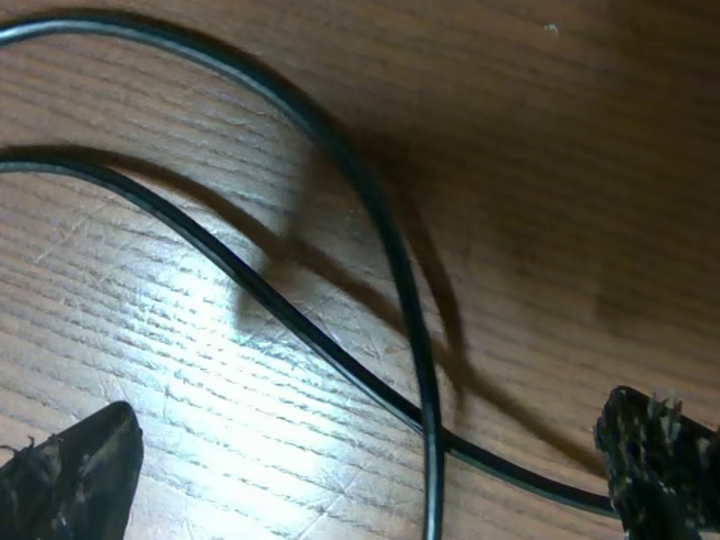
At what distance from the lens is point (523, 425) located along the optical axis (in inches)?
4.89

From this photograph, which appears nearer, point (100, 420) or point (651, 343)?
point (100, 420)

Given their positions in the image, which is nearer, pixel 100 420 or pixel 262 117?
pixel 100 420

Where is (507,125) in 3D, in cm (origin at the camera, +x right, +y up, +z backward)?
(3.2, 3.1, -10.6)

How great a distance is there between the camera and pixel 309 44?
10.5 cm

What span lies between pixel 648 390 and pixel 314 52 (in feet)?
0.365

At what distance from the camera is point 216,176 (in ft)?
0.372

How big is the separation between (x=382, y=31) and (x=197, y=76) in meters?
0.042

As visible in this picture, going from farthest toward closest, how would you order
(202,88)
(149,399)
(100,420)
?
(149,399)
(202,88)
(100,420)

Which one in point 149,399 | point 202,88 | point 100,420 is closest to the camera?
point 100,420

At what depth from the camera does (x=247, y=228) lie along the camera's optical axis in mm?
116

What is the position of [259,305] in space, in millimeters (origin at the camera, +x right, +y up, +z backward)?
(-25, -9, -121)

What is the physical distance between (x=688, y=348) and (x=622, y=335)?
1.6cm

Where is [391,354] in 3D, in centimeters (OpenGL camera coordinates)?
(0.8, -2.1, -12.2)

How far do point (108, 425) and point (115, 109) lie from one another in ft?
0.227

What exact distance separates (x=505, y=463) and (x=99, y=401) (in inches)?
4.28

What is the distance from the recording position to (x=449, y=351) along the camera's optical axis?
0.395 feet

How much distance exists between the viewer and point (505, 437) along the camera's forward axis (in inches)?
4.94

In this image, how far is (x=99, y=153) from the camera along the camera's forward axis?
0.114 meters

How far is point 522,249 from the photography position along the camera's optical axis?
0.113 m

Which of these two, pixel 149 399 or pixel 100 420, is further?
pixel 149 399

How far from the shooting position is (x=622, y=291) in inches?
4.48
